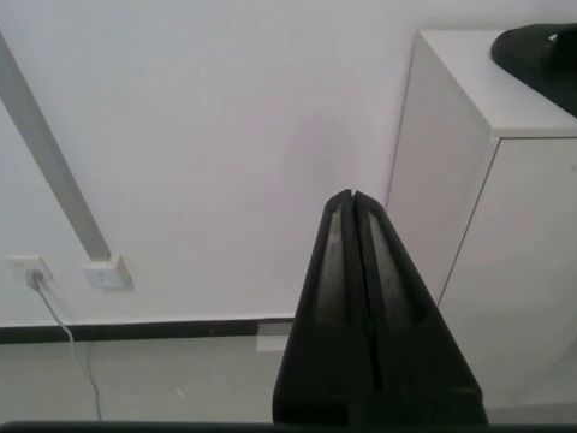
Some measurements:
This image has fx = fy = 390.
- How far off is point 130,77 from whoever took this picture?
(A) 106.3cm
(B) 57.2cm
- B
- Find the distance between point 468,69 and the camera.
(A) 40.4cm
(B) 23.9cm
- A
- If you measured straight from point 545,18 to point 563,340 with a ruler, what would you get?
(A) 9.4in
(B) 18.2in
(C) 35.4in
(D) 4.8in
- B
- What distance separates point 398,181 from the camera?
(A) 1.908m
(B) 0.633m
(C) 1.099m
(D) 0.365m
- B
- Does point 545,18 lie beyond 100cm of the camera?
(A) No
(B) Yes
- A
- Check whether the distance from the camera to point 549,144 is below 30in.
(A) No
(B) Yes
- B
